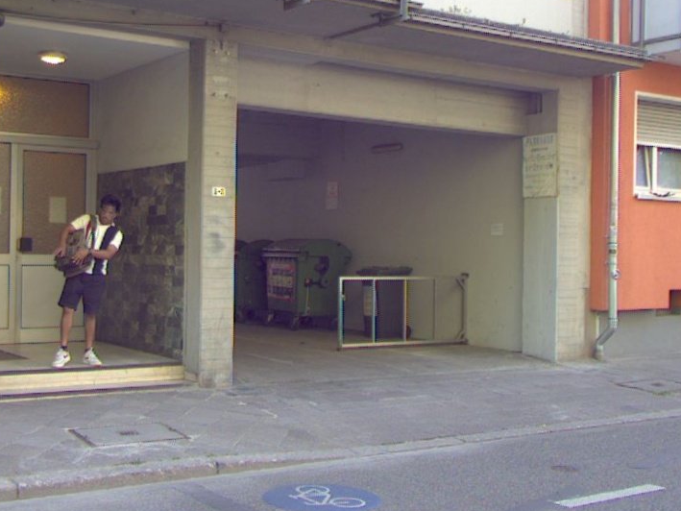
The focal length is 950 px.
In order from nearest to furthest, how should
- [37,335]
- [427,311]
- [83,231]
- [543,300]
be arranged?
[83,231] → [37,335] → [543,300] → [427,311]

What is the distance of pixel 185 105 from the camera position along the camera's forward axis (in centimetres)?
948

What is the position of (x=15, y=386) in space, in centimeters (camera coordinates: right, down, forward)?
(-291, 114, 821)

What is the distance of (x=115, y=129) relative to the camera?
10724 millimetres

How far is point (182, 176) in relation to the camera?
9.46m

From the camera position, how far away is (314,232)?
50.5 feet

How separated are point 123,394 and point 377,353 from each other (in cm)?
395

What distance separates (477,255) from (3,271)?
665 cm

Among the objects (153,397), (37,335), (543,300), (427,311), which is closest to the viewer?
(153,397)

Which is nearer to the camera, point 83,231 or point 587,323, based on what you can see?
point 83,231

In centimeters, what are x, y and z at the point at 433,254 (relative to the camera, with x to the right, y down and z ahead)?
(134, -2, 1450)

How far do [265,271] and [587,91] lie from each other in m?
5.86

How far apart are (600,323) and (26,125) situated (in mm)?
7684

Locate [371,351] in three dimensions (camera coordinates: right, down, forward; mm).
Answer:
(341, 1115, 11758)

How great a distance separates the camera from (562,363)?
12.0 metres

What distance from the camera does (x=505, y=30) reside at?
10.6 metres

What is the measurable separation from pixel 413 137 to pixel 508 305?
3.03 metres

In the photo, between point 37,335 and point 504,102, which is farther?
point 504,102

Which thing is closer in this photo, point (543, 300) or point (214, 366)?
point (214, 366)

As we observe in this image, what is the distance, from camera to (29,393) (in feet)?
26.8

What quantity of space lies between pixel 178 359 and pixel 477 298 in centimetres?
556

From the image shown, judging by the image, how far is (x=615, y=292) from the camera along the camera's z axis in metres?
13.2

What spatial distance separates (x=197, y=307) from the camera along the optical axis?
937cm
